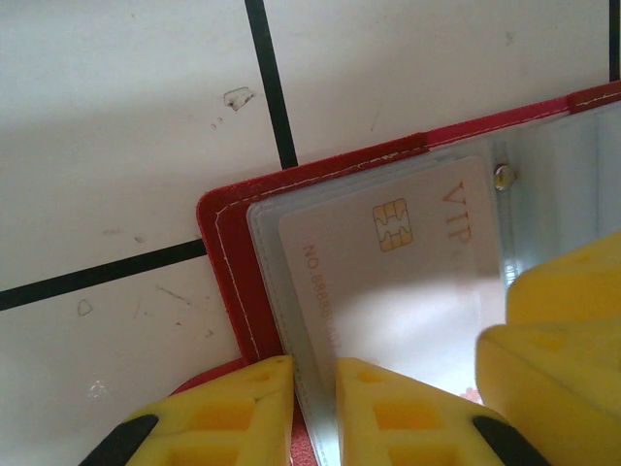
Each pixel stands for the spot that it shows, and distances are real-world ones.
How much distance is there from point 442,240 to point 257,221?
4.6cm

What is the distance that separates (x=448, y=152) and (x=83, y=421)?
0.351 ft

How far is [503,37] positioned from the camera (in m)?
0.098

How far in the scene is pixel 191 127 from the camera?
0.269 feet

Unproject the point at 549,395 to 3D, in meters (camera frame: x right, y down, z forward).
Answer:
(0.032, 0.021, 0.050)

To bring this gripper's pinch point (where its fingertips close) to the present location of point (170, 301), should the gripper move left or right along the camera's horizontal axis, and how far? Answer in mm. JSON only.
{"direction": "left", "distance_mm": 33}

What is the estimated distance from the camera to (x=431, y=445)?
5.7 centimetres

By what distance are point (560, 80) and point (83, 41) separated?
0.118m

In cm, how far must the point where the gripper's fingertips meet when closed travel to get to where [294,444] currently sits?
2.1

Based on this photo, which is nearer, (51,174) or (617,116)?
(51,174)

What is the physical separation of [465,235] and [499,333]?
37 mm

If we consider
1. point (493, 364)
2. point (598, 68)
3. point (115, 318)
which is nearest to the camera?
point (493, 364)

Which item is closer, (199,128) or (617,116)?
(199,128)

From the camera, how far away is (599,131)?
103 mm

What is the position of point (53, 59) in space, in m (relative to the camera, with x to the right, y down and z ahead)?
(-0.049, -0.034, 0.073)

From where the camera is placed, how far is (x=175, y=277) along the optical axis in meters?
0.087

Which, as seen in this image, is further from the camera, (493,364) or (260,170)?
(260,170)

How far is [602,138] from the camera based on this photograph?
0.104 metres

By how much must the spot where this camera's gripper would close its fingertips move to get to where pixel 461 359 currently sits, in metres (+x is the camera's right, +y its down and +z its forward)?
(0.040, 0.000, 0.010)

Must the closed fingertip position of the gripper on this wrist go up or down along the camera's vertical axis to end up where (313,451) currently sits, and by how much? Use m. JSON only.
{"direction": "down", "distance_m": 0.022}

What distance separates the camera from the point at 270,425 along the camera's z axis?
0.061 metres

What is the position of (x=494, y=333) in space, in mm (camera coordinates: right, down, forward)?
(32, 17, 66)

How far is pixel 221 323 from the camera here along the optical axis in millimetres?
92

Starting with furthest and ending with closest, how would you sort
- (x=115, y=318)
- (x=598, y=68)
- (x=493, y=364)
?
(x=598, y=68)
(x=115, y=318)
(x=493, y=364)

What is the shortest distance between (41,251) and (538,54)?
0.426 ft

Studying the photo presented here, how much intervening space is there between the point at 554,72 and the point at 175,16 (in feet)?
0.322

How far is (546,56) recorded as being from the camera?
102 millimetres
